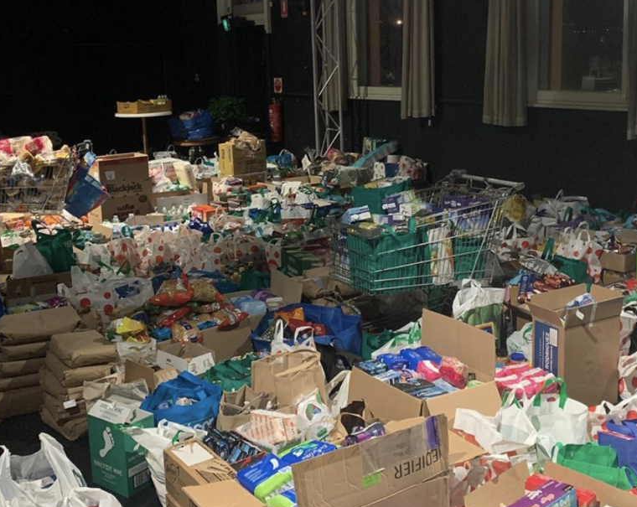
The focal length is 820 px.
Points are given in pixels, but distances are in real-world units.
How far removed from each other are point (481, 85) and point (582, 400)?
4.33 metres

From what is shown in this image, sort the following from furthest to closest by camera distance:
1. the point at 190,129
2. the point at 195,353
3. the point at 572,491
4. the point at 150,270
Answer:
the point at 190,129, the point at 150,270, the point at 195,353, the point at 572,491

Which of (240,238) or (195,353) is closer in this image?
(195,353)

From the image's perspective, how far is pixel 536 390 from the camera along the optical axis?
3148 mm

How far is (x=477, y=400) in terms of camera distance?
305 cm

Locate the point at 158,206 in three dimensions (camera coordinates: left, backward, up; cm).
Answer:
(141, -732, 42)

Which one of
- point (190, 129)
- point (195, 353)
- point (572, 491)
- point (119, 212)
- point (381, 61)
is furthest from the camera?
point (190, 129)

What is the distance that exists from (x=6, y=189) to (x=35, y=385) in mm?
2490

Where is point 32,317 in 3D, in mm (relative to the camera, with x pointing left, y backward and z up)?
(1396, -4050, -311)

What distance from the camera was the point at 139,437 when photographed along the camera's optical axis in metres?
3.07

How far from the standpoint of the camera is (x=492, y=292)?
4020 mm

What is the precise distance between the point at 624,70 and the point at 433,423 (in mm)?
4577

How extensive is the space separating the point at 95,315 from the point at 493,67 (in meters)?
4.01

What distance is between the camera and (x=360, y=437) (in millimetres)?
2573

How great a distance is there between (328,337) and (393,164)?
13.7 feet

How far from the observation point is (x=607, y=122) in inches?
242

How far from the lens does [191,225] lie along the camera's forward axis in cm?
636

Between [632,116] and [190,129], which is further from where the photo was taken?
[190,129]

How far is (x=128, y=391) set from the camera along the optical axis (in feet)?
11.4

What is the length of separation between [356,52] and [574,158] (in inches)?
121

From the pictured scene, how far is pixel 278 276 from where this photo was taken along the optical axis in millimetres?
4734

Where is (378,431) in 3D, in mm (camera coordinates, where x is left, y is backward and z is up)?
(-192, -2622, -569)

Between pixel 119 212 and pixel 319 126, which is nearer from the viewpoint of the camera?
pixel 119 212
